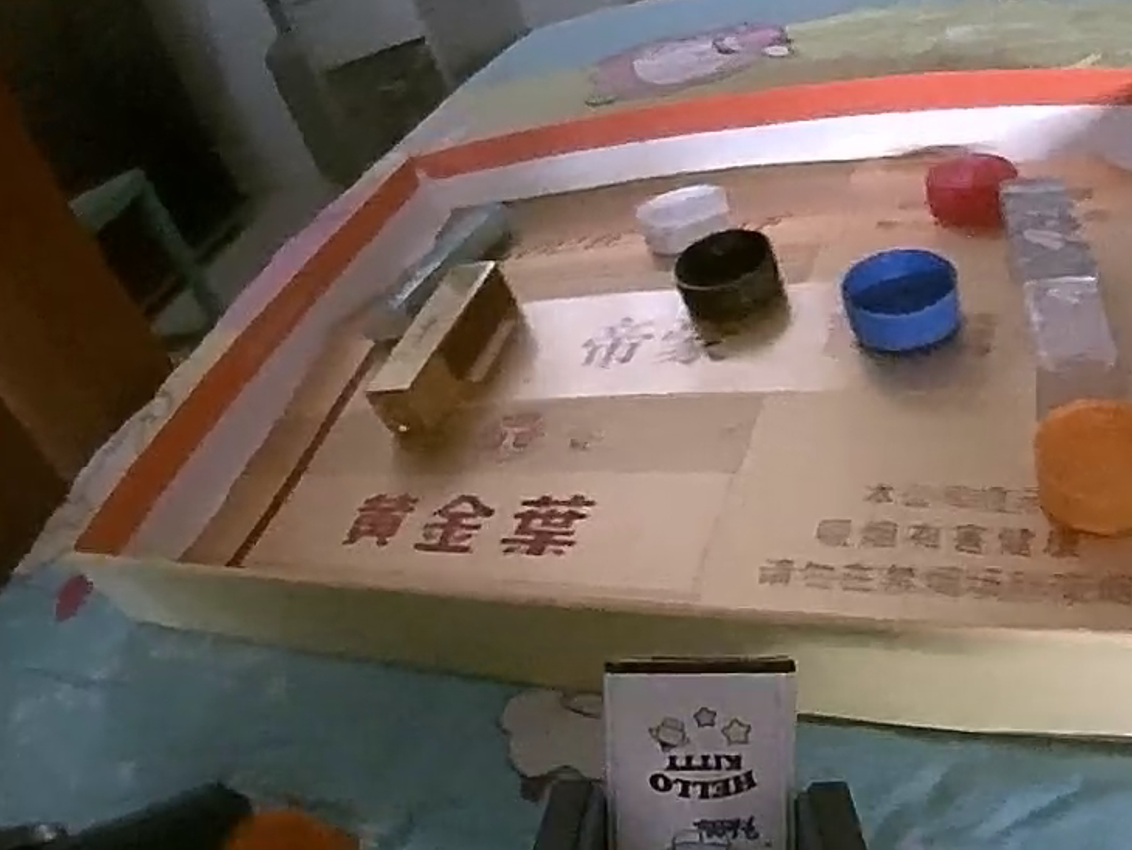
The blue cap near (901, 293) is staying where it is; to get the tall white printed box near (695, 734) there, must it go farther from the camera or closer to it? farther
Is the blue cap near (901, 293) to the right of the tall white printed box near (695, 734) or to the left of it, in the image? right
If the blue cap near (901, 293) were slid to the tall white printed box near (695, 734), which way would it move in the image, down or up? down
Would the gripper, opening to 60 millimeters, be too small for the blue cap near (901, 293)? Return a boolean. false
